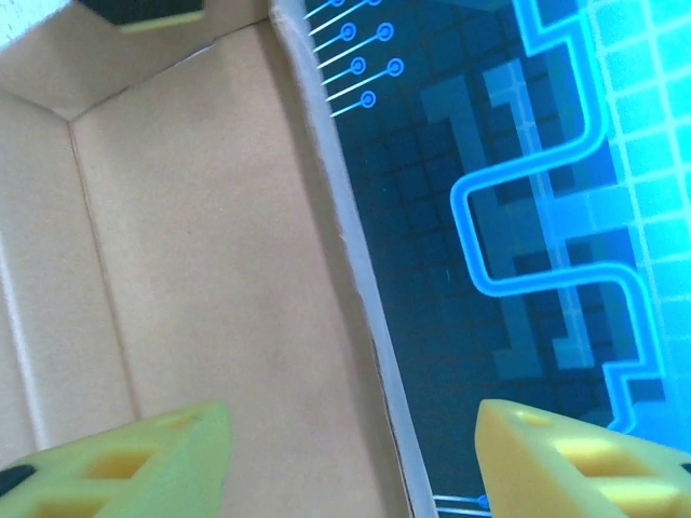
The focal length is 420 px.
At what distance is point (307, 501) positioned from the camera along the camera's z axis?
214 mm

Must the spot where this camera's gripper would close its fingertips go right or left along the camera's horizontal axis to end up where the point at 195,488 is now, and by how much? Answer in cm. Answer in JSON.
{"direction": "left", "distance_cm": 2.8}

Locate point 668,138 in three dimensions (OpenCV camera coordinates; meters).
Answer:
(0.270, -0.105, 0.350)

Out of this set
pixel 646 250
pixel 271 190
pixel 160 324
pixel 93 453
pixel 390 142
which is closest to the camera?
pixel 93 453

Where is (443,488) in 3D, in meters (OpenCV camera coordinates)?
(0.125, 0.292, 0.545)

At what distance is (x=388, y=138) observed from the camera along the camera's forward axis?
1.512ft

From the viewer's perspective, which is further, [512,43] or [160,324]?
[512,43]

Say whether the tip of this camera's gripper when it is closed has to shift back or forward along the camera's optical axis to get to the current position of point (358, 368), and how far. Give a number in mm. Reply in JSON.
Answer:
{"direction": "forward", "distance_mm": 111}

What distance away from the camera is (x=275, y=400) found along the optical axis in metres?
0.22

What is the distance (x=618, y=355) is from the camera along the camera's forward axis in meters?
0.41

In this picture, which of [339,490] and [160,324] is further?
[160,324]

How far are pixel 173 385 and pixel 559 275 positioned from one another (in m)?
0.36

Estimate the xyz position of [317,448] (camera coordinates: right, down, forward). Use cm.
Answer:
(-1.5, 9.3, 21.3)

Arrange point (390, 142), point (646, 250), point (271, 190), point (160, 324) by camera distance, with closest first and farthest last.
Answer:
point (271, 190) → point (160, 324) → point (646, 250) → point (390, 142)

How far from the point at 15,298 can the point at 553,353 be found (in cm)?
45.1

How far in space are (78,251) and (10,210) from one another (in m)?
0.04

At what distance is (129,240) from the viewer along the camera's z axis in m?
0.24

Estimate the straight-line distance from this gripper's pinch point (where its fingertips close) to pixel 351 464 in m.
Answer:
0.13

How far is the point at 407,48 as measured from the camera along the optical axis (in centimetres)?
42.6

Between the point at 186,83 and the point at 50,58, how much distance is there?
6.3cm

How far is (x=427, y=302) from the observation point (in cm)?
49.0

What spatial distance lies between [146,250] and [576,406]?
0.44 m

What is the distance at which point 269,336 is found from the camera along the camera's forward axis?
215mm

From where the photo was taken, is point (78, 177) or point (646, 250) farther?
point (646, 250)

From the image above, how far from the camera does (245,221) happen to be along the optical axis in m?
0.21

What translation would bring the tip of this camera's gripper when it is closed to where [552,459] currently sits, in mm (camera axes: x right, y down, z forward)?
(31, -4, -28)

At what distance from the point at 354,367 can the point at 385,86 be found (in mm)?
341
